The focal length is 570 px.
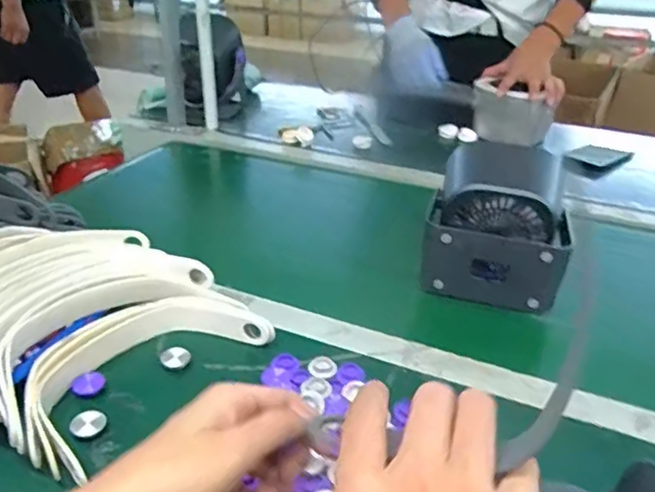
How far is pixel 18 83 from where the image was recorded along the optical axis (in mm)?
2247

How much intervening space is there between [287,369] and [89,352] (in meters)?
0.173

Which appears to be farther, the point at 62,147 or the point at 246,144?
the point at 62,147

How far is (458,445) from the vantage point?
0.236 meters

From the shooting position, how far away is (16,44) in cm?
206.1

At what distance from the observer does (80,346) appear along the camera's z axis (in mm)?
500

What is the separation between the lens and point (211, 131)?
42.52 inches

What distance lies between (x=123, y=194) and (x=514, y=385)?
806 mm

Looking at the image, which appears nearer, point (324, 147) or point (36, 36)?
point (324, 147)

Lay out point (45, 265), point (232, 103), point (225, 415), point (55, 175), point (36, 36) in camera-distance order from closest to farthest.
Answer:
1. point (225, 415)
2. point (45, 265)
3. point (232, 103)
4. point (55, 175)
5. point (36, 36)

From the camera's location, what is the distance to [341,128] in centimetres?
112.2

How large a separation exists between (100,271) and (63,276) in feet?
0.109

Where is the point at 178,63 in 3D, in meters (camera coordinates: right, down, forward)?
(-0.269, -0.329, 1.030)

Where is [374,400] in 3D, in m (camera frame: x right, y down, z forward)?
(0.022, 0.073, 0.269)

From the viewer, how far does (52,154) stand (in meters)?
1.863

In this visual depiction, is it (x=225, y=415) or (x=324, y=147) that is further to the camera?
(x=324, y=147)

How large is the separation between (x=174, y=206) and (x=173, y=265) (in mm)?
530

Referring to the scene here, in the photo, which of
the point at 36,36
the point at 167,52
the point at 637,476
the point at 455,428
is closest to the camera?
the point at 455,428

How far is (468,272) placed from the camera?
2.016ft

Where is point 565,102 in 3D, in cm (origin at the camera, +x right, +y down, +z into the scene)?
(65.7, -39.6, 158.1)

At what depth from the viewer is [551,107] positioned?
0.990 m

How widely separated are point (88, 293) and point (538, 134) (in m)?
0.802

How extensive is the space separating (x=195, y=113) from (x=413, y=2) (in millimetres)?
492
